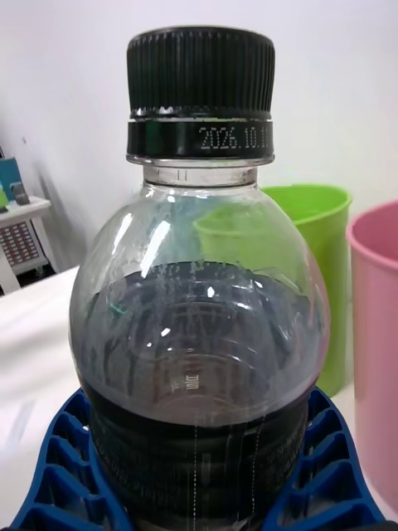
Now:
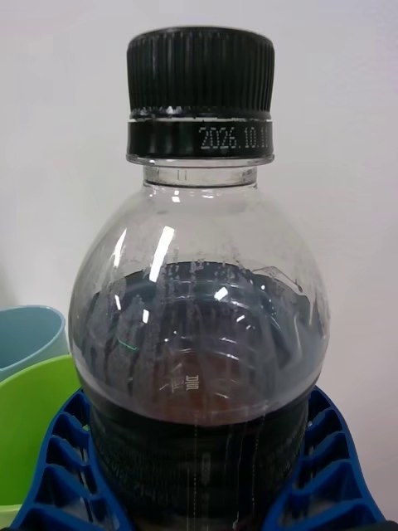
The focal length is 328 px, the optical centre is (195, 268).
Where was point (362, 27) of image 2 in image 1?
out of view
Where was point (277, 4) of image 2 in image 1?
out of view
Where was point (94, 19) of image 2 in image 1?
out of view
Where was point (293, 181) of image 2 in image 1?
out of view
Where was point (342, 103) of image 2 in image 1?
out of view
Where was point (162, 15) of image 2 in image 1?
out of view
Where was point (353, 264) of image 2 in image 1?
out of view
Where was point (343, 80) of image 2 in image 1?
out of view
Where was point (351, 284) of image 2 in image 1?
out of view
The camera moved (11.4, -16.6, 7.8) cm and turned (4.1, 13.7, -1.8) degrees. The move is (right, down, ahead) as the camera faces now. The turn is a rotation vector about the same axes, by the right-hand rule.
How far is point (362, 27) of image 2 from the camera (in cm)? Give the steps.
Match in image 1: out of view, so can't triangulate
Depth by eye ≈ 30.0 cm
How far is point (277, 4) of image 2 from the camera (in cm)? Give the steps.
Match in image 1: out of view, so can't triangulate
Depth by eye ≈ 32.1 cm
